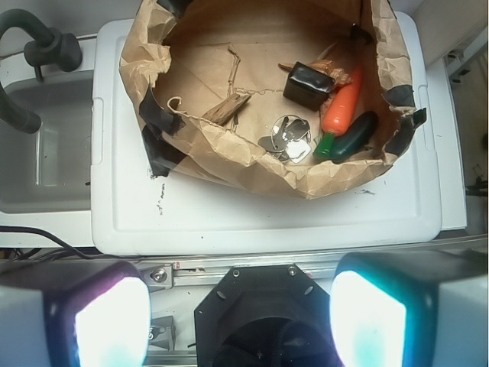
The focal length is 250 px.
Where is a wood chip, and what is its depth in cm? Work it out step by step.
Position in the image: (227, 109)
Opposite edges: (222, 101), (233, 116)
Span in the image = √((233 − 222)² + (116 − 101)²) = 19 px
Real span ≈ 2.1 cm
Depth = focal length × real span ÷ span in the image = 250 × 2.1 ÷ 19 = 27.6 cm
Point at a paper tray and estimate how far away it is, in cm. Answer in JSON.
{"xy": [230, 157], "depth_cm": 18.5}
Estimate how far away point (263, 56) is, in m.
0.307
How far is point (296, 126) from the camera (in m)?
0.299
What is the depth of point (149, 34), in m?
0.203
